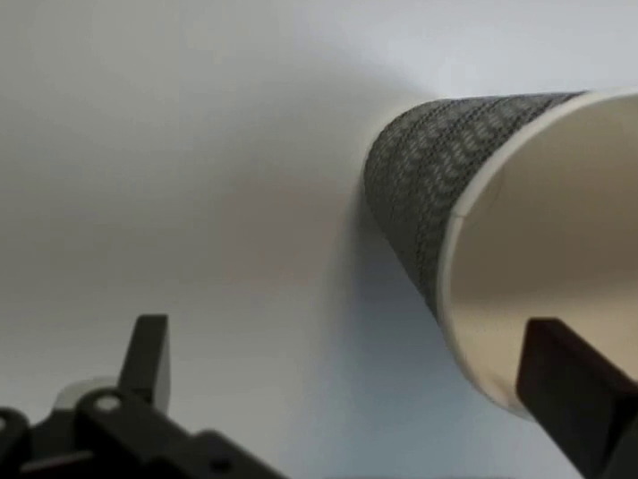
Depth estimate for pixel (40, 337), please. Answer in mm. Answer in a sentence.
The estimated depth of pixel (40, 337) from the camera is 285 mm.
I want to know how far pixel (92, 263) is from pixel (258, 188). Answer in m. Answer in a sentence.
The segment joining pixel (92, 263) and pixel (258, 188) has a length of 0.081 m.
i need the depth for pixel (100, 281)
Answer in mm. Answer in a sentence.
Pixel (100, 281) has a depth from the camera of 283 mm.
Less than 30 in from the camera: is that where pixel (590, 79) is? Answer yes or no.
yes
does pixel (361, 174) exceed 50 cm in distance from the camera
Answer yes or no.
no
